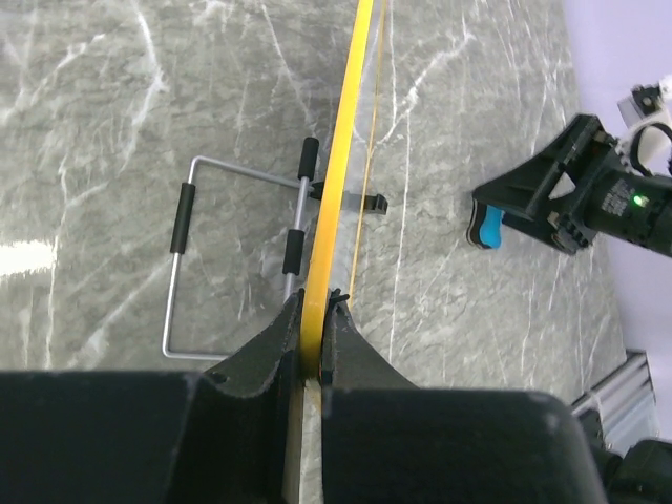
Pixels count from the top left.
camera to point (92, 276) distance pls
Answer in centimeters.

Roughly 27.6cm.

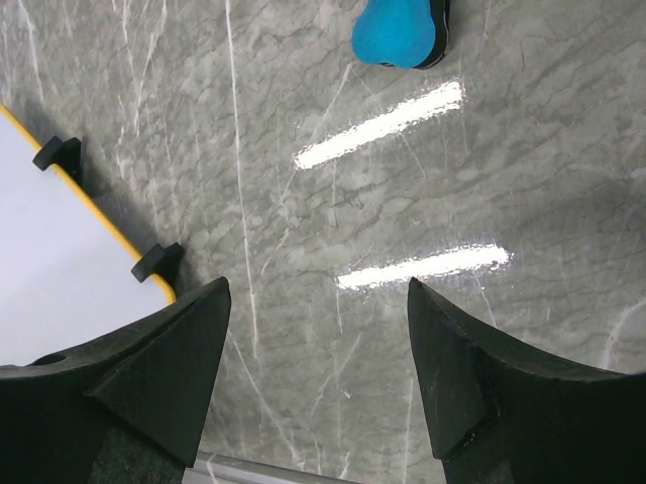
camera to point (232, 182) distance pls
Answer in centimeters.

Roughly 27.1cm.

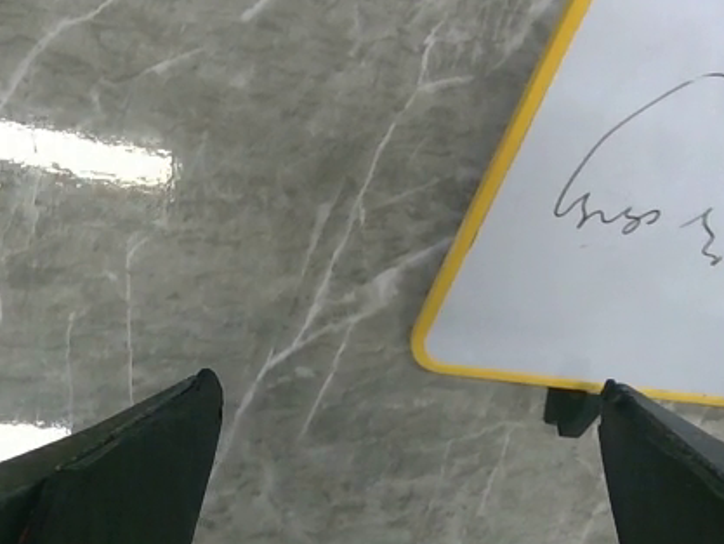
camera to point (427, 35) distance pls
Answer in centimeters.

Roughly 32.6cm.

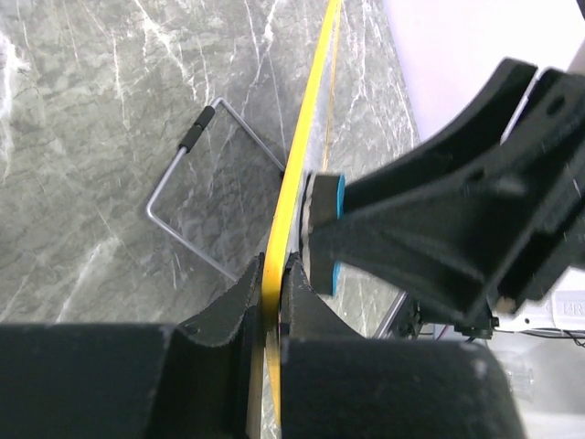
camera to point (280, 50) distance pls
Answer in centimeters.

Roughly 42.1cm.

